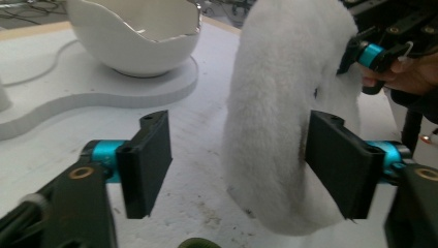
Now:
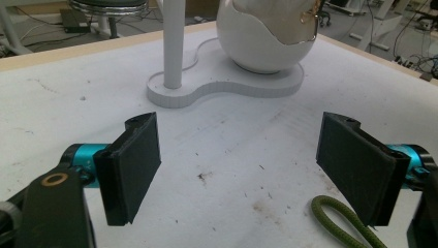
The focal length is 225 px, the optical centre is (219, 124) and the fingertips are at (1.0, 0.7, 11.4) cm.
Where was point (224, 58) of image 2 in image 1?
[93, 62]
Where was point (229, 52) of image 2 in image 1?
[97, 54]
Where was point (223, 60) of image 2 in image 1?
[91, 65]
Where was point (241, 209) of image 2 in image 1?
out of view
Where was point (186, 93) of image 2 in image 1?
[14, 117]
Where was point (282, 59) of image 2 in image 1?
[162, 58]
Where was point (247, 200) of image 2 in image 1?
out of view
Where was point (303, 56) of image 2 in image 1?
[190, 51]
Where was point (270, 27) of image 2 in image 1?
[133, 20]
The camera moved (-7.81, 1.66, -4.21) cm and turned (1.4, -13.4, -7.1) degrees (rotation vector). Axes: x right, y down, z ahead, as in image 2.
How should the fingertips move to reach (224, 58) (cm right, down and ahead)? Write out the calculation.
Same point in image 1: (93, 62)
Lens distortion: small
Corrected for the turn = (93, 62) rotated by (-1.4, 13.4, 7.1) degrees = (163, 63)
Parallax in x = 163 - 224 = -61 px
Pixels from centre = 163 - 219 = -56 px
Depth = (focal length * move right - pixels from centre * move ahead) / parallax = (225 * (-7.81) - (-56) * (-4.21)) / (-61) = (-1757.25 - 235.76) / (-61) = -1993.01 / (-61) = 32.7 cm
Right of the camera = (x - centre x) * depth / focal length = (224 - 219) * 32.7 / 225 = 0.7 cm
Down from the camera = (y - centre y) * depth / focal length = (58 - 124) * 32.7 / 225 = -9.6 cm
Offset = (right, down, depth) - fingertips = (0.7, -9.6, 32.7) - (1.0, 0.7, 11.4) = (-0.3, -10.3, 21.3) cm
Would the fingertips close on that exact spot? no
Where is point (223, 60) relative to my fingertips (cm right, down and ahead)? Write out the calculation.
Same point in image 1: (91, 65)
Lens distortion: small
Corrected for the turn = (91, 65) rotated by (-1.4, 13.4, 7.1) degrees = (161, 65)
Parallax in x = 161 - 223 = -62 px
Pixels from centre = 161 - 219 = -58 px
Depth = (focal length * move right - pixels from centre * move ahead) / parallax = (225 * (-7.81) - (-58) * (-4.21)) / (-62) = (-1757.25 - 244.18) / (-62) = -2001.43 / (-62) = 32.3 cm
Right of the camera = (x - centre x) * depth / focal length = (223 - 219) * 32.3 / 225 = 0.6 cm
Down from the camera = (y - centre y) * depth / focal length = (60 - 124) * 32.3 / 225 = -9.2 cm
Offset = (right, down, depth) - fingertips = (0.6, -9.2, 32.3) - (1.0, 0.7, 11.4) = (-0.4, -9.9, 20.9) cm
Would the fingertips close on that exact spot? no
